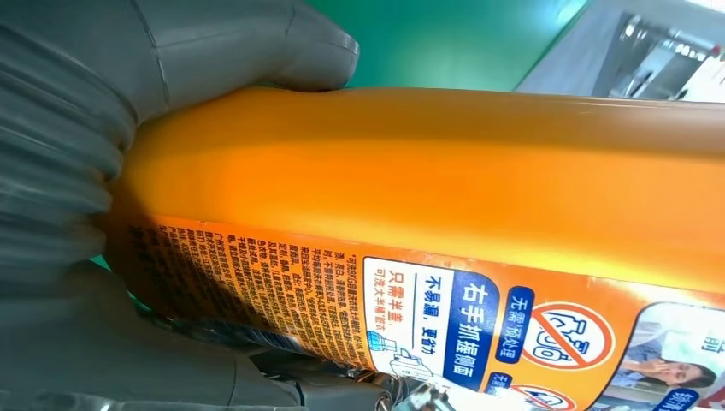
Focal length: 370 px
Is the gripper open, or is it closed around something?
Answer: The gripper is closed around an object, with its dark grey fingers on either side of it.
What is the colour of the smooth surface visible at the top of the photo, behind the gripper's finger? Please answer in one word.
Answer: Green
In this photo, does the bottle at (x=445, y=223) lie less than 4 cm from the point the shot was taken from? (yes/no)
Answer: no
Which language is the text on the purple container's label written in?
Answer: The container is orange rather than purple, and the text on its label is in Chinese.
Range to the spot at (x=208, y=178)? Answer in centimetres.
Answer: about 8.3 cm
